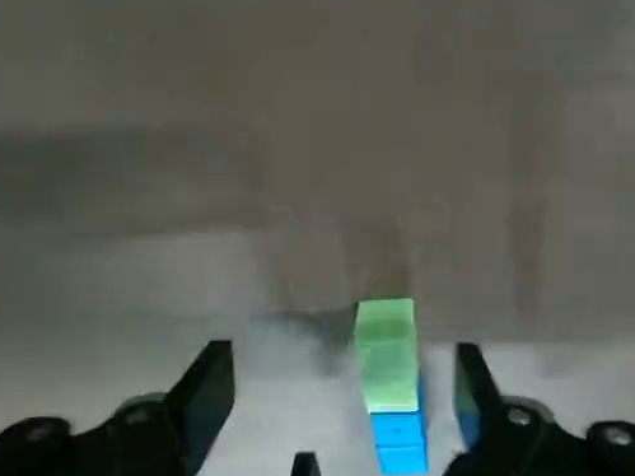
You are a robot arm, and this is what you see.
How far is the small block at (397, 460) from where the fingertips are, in millimeters?
=> 57 millimeters
